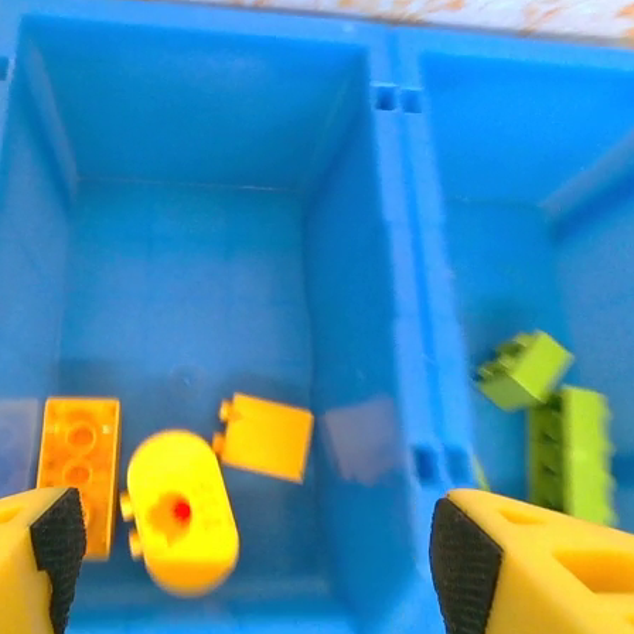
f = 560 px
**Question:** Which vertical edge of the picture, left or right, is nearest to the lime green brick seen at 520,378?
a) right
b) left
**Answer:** a) right

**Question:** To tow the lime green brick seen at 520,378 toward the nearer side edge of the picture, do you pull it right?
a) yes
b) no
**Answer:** a) yes

